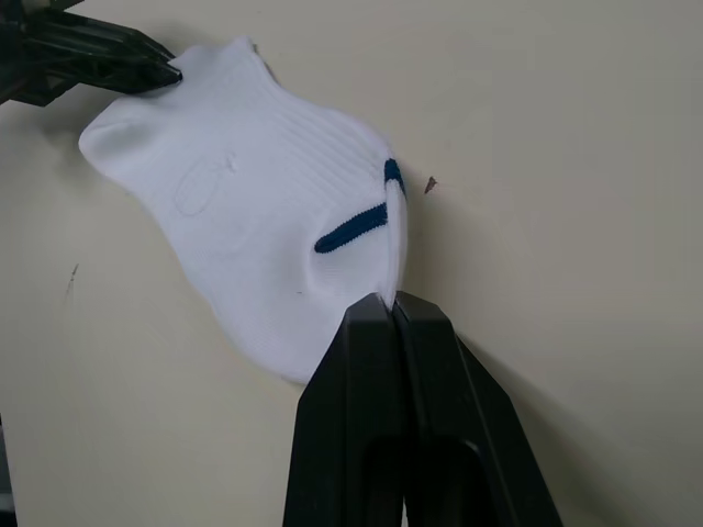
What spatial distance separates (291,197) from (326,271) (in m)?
0.035

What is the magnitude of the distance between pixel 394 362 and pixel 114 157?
0.662 feet

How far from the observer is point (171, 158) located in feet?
0.639

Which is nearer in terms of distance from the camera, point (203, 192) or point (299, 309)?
point (299, 309)

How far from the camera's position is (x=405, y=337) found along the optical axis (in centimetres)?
7.2

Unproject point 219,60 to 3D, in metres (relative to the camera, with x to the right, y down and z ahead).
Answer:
(-0.068, -0.103, 0.219)

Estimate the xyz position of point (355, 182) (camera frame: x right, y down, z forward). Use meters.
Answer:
(0.001, -0.024, 0.131)

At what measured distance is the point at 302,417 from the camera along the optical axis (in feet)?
0.203

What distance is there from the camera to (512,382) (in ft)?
0.330

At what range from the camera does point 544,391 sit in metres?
0.098

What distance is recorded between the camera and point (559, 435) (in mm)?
93

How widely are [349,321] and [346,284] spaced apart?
0.127 feet

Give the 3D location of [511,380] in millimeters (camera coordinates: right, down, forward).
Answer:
(38, 28, 101)

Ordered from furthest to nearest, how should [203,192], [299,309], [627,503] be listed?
[203,192]
[299,309]
[627,503]

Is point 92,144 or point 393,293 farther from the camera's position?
point 92,144

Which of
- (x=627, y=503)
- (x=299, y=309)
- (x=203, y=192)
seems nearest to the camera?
(x=627, y=503)

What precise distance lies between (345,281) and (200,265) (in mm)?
58

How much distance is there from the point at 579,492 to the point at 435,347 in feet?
0.170

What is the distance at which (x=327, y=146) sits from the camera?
0.145m

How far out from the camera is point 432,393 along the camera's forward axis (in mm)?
62

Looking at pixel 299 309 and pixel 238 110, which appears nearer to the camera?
pixel 299 309

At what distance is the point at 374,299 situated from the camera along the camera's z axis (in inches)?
3.44
